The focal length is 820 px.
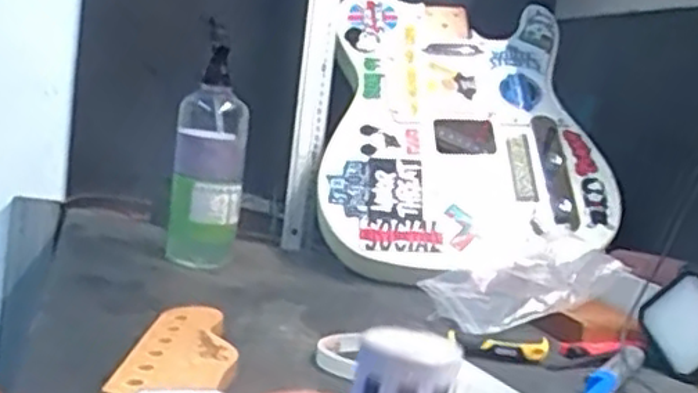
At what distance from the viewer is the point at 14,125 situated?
0.99m

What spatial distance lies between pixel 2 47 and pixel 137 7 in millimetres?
165

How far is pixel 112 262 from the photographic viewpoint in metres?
0.81

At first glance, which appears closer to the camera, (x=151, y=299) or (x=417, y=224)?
(x=151, y=299)

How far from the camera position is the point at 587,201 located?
87.6 cm

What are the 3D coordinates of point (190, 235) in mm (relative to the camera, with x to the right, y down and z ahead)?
(-154, 39, 815)

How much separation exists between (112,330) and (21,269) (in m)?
0.35

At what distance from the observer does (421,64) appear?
3.261 ft

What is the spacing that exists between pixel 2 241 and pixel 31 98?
169 mm

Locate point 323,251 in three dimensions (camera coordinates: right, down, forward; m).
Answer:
(-0.029, 0.063, 0.945)

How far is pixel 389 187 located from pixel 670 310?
1.084 ft

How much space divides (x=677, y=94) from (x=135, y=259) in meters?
0.72

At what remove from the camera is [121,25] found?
104.8cm

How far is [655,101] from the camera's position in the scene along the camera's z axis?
113.5 cm

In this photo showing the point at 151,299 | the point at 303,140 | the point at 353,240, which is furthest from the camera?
the point at 303,140

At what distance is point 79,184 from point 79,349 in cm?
43.8

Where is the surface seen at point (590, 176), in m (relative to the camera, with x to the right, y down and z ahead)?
(0.264, -0.022, 0.886)

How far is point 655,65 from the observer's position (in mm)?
1064

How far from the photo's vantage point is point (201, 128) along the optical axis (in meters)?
0.82

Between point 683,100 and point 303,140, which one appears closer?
point 303,140

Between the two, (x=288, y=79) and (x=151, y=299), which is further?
(x=288, y=79)

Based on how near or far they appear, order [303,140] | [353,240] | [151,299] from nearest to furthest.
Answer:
[151,299], [353,240], [303,140]

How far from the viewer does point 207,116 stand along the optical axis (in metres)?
0.81
